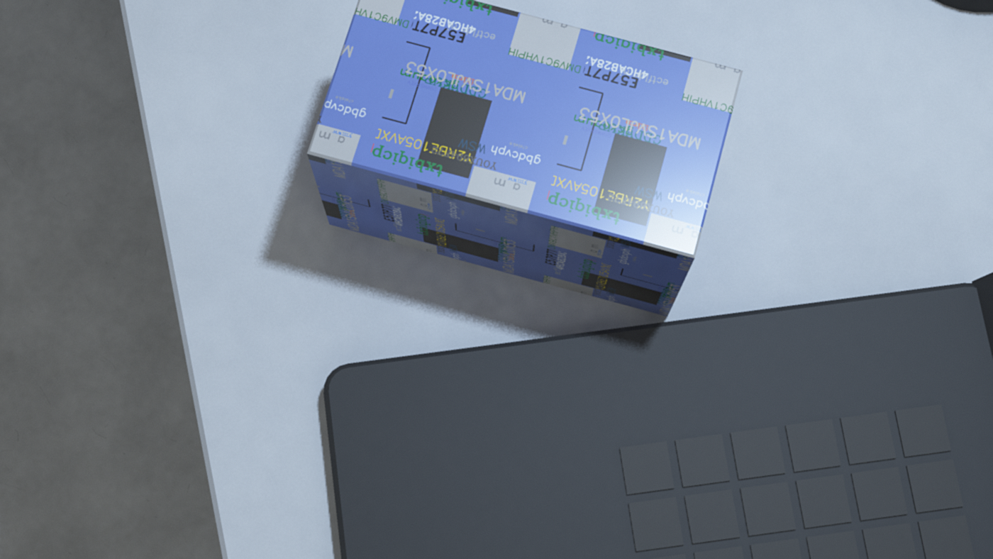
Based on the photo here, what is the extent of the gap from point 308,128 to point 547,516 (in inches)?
6.57

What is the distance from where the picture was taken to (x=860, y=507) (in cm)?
51.7

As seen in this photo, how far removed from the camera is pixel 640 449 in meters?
0.522

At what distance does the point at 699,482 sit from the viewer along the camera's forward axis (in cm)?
51.9

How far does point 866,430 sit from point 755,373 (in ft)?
0.136

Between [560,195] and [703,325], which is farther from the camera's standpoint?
[703,325]

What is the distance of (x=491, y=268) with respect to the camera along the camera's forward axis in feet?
1.808

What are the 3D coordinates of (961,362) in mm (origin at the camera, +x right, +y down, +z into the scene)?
(160, 28, 532)

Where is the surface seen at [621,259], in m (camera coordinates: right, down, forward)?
(0.040, -0.007, 0.498)

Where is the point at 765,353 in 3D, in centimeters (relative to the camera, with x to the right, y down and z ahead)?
(9.3, 2.6, 53.2)

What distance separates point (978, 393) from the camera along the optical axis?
529 mm

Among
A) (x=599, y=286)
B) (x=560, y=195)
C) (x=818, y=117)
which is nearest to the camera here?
(x=560, y=195)

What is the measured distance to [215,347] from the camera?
1.783ft

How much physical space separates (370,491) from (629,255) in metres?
0.118

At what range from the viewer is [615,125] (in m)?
0.487

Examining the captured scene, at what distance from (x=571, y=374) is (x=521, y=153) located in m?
0.087

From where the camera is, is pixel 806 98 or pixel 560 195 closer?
pixel 560 195

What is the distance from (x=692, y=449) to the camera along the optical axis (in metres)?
0.522

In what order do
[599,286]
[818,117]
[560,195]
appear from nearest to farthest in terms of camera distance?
[560,195]
[599,286]
[818,117]

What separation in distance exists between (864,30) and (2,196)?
885 mm

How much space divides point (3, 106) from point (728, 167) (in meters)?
0.893

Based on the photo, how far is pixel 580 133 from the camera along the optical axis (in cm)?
48.6

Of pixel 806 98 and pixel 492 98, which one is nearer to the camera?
pixel 492 98
